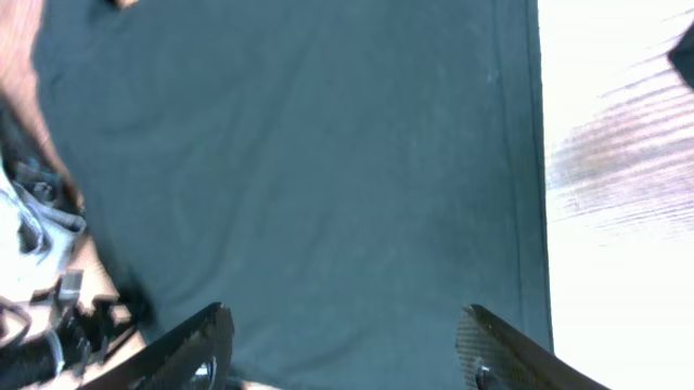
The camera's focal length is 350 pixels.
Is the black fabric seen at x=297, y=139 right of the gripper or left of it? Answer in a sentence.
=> To center on the black fabric seen at x=297, y=139, the arm must translate left.
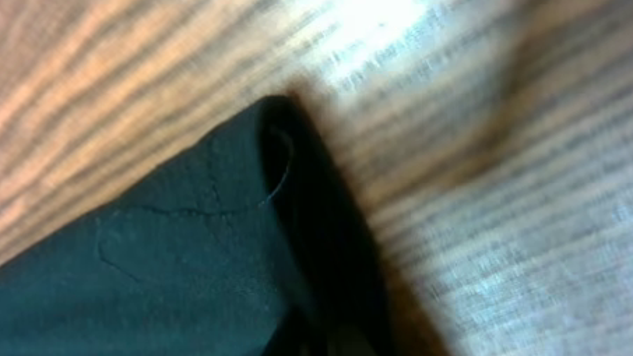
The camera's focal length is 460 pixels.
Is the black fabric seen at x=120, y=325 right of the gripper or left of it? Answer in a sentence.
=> To center on the black fabric seen at x=120, y=325, the arm must translate left.
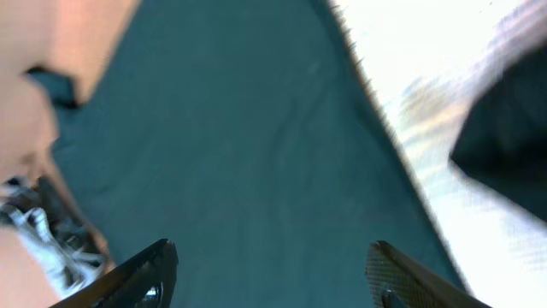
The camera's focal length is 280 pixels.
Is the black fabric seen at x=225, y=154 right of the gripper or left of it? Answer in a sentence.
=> To center on the black fabric seen at x=225, y=154, the arm must translate left.
